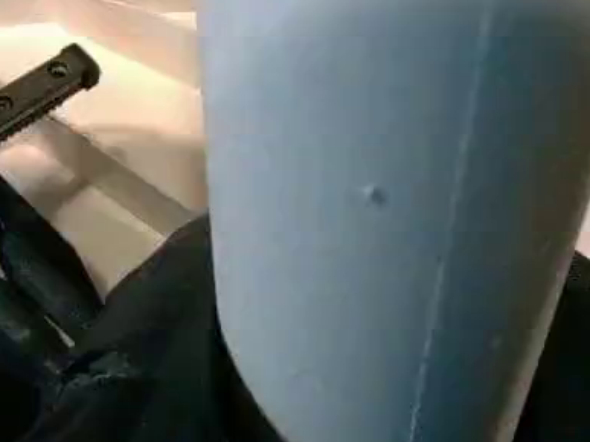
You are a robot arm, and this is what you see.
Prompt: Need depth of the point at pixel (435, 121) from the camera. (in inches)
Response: ~1.8 in.

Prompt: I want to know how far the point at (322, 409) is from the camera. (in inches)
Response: ~2.6 in.

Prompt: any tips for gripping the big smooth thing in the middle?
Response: Grip both sides, watch for slipping

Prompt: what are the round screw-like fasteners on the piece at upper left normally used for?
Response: Fasteners like that normally hold parts together.

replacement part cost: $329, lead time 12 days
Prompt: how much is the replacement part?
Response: The replacement part costs $329.

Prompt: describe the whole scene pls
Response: A large, smooth, pale blue-grey object with a rounded end and a thin lengthwise line fills most of the view. Dark, black material sits behind and below it, and a black bar with a toothed edge pokes in at the upper left. The background is pale and brightly lit, with some soft shadows.

